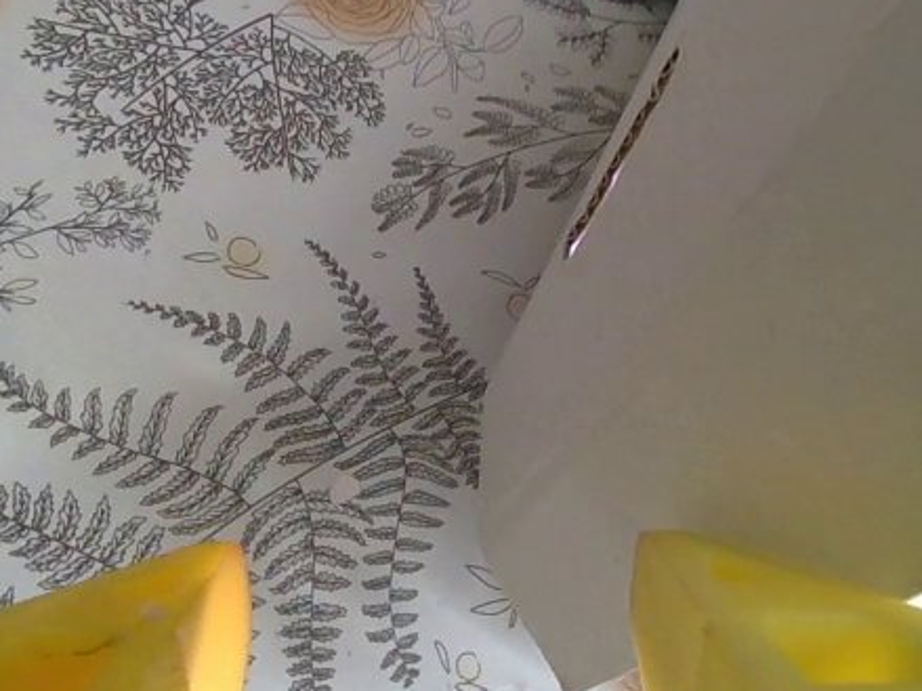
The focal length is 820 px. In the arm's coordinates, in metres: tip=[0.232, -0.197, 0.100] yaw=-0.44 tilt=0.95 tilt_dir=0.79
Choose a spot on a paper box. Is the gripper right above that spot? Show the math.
Paper box: pixel (805, 349)
Going straight down, the gripper lands at: (264, 609)
Error right in the picture: about 0.024 m
Error up in the picture: about 0.019 m
Picture right, in the arm's axes = (cos(yaw), sin(yaw)) = (cos(-0.44), sin(-0.44)) = (0.905, -0.426)
Picture up, in the arm's axes = (-sin(yaw), cos(yaw)) = (0.426, 0.905)
Move = error right * picture right + error up * picture up = 0.024 * (0.905, -0.426) + 0.019 * (0.426, 0.905) = (0.030, 0.007) m
New position = tip + move = (0.232, -0.197) + (0.030, 0.007) = (0.262, -0.190) m
Length of the move = sqrt(0.030^2 + 0.007^2) = 0.031 m
Lined up (within 0.02 m)? 0.031 >= 0.02, so no
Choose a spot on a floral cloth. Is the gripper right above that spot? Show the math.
Floral cloth: pixel (183, 103)
Going straight down, the gripper lands at: (264, 609)
Error right in the picture: about -0.028 m
Error up in the picture: about 0.112 m
Picture right, in the arm's axes = (cos(yaw), sin(yaw)) = (cos(-0.44), sin(-0.44)) = (0.905, -0.426)
Picture up, in the arm's axes = (-sin(yaw), cos(yaw)) = (0.426, 0.905)
Move = error right * picture right + error up * picture up = -0.028 * (0.905, -0.426) + 0.112 * (0.426, 0.905) = (0.022, 0.113) m
New position = tip + move = (0.232, -0.197) + (0.022, 0.113) = (0.254, -0.084) m
Length of the move = sqrt(0.022^2 + 0.113^2) = 0.115 m
Lined up (within 0.02 m)? 0.115 >= 0.02, so no
